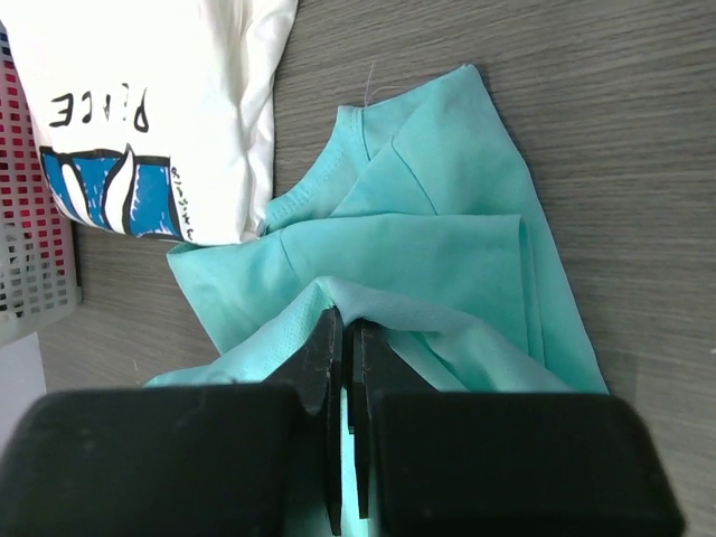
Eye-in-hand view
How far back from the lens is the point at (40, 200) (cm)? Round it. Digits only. 40
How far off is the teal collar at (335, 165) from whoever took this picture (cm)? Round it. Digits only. 25
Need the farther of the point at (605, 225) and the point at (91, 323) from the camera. point at (91, 323)
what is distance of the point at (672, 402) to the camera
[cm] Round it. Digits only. 17
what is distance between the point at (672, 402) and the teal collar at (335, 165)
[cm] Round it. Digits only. 19
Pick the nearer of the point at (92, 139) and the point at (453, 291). point at (453, 291)
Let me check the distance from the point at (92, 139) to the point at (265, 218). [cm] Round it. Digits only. 16
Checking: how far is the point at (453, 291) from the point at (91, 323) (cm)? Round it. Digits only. 42
